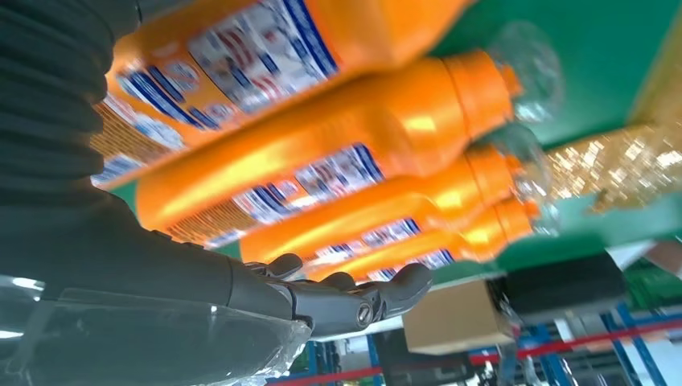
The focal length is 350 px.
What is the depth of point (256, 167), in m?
0.242
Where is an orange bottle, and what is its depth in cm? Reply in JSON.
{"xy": [446, 244], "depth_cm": 40.7}
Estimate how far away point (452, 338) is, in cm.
74.9
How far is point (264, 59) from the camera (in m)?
0.161
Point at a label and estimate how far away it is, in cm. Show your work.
Pixel: (259, 56)
Endpoints: (151, 105), (317, 30)
Apparent span = sqrt((317 - 151)^2 + (105 - 30)^2) = 182 px
Actual span ≈ 8.8 cm
Distance = focal length * actual span / apparent span = 350 * 8.8 / 182 = 16.9 cm
